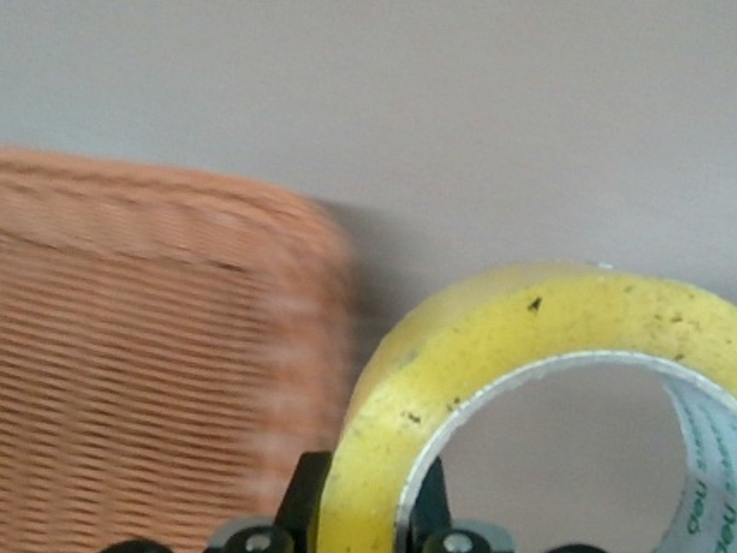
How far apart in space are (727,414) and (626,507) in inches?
8.22

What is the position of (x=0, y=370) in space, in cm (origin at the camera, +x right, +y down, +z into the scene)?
(-17.2, 4.4, 32.3)

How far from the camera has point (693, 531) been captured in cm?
16.4

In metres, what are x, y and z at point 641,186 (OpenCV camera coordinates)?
(0.130, -0.043, 0.307)

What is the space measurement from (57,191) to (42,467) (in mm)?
141

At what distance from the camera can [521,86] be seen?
30.7 cm

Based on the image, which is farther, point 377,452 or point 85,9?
point 85,9

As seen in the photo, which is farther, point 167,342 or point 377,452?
point 167,342

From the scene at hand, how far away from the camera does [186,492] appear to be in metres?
0.321

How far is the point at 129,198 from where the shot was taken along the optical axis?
26.0 cm

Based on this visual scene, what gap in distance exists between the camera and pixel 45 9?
31.6 centimetres

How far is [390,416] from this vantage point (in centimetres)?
12.8

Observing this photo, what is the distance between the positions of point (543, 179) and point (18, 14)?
257mm

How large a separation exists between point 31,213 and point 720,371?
0.890 ft

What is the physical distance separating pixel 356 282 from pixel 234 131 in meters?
0.091

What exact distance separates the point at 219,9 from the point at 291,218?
127mm

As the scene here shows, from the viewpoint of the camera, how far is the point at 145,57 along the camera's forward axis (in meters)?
0.315

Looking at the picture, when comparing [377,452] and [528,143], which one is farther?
[528,143]

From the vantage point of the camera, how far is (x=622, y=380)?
1.022 feet

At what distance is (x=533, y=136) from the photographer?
30.8cm

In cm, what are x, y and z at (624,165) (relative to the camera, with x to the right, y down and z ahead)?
(12.1, -5.3, 30.7)
